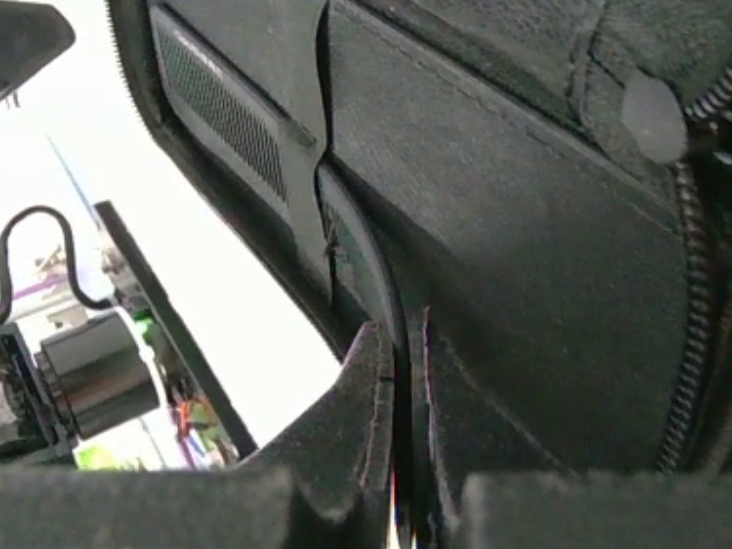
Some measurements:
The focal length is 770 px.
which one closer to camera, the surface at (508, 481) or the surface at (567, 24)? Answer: The surface at (508, 481) sits closer.
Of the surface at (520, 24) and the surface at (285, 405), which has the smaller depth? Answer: Should be the surface at (520, 24).
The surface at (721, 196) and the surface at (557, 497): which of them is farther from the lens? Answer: It's the surface at (721, 196).
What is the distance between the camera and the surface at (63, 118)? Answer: It's about 49.2 cm away.
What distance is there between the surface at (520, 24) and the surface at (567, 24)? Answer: I get 0.8 cm.
